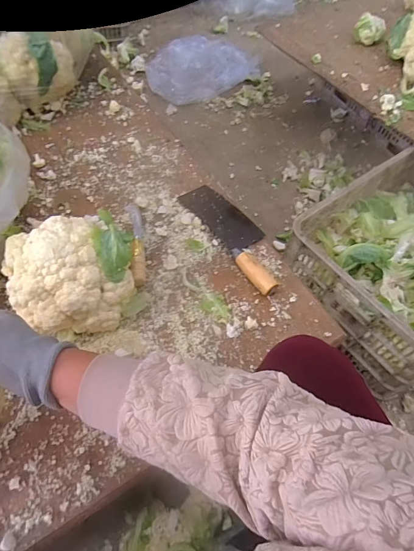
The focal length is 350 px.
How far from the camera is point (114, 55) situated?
1.335m

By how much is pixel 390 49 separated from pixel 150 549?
136.7cm

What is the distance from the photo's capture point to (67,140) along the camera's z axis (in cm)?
73.4

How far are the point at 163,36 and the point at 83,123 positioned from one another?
0.987 m

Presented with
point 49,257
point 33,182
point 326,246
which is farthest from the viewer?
point 326,246

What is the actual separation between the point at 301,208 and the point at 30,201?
0.759 meters

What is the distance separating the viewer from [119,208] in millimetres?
652

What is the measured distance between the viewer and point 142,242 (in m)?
0.599

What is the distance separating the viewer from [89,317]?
18.70 inches

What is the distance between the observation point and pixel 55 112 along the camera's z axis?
2.545 ft

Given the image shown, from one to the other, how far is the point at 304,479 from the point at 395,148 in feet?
4.133

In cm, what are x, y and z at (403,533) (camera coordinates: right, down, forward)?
(9.4, 12.3, 16.5)

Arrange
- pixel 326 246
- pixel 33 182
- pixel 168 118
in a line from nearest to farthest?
pixel 33 182 → pixel 326 246 → pixel 168 118

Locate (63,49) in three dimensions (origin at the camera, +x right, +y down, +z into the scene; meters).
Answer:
(-0.290, -0.456, 0.700)

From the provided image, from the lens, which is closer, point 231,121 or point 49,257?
point 49,257

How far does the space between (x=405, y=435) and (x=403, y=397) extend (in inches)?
25.93

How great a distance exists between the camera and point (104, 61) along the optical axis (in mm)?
920

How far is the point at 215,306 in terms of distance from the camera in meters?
0.553

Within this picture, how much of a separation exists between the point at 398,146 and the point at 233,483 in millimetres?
1247

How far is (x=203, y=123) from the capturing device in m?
1.238

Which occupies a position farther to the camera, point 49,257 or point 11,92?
point 11,92

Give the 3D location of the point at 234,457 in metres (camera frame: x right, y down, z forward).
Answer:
(0.022, 0.144, 0.274)
